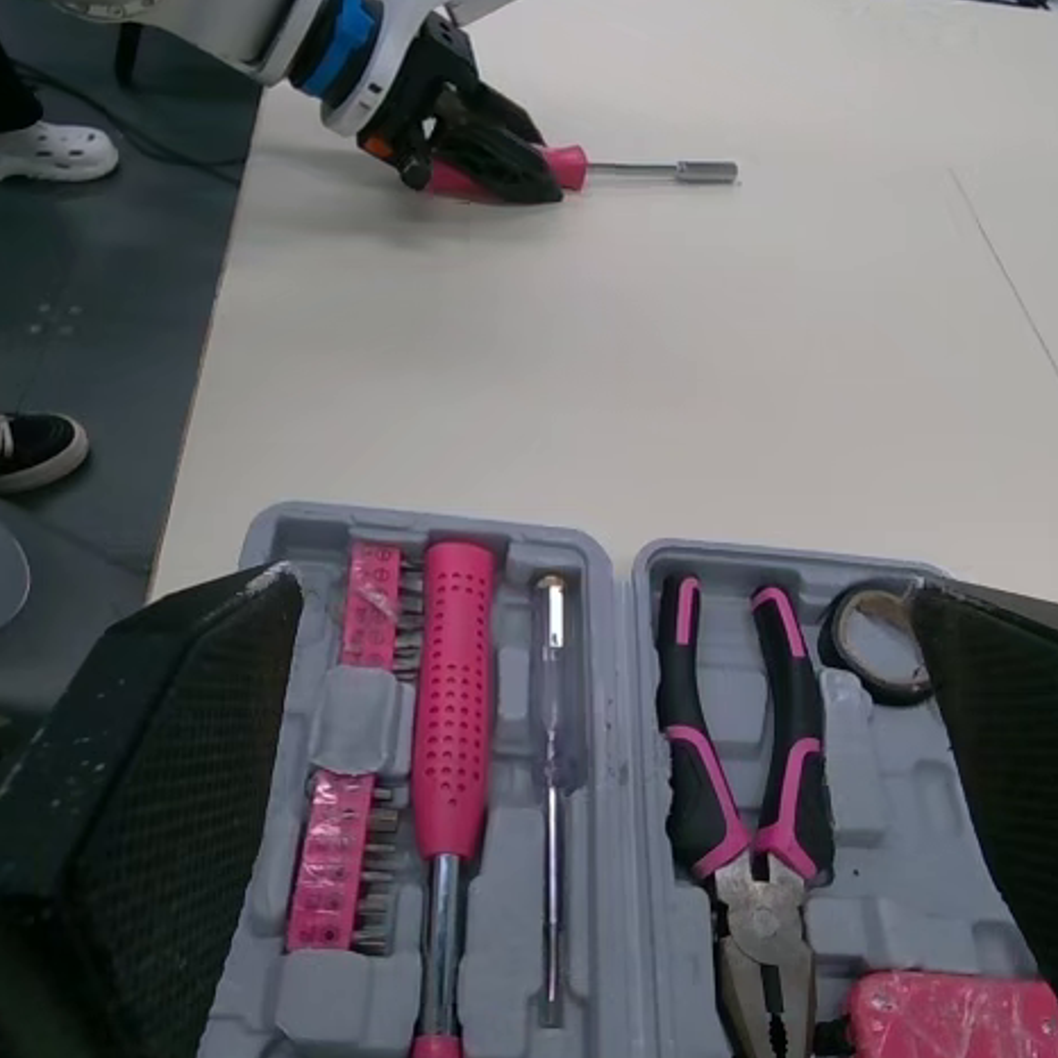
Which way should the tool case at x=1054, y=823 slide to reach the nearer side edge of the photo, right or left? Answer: right
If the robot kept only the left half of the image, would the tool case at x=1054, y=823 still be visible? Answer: no
